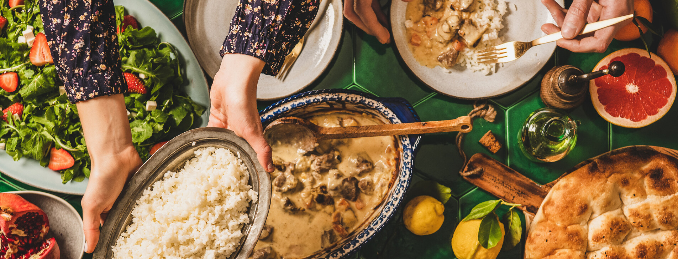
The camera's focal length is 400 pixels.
The true length of the wooden spoon, not its pixel size, is 10.6 inches.
For the wooden pepper grinder, the width is 2.3 inches.
Taking its longest dimension, the gold fork near (523,47) measures about 8.9 inches.
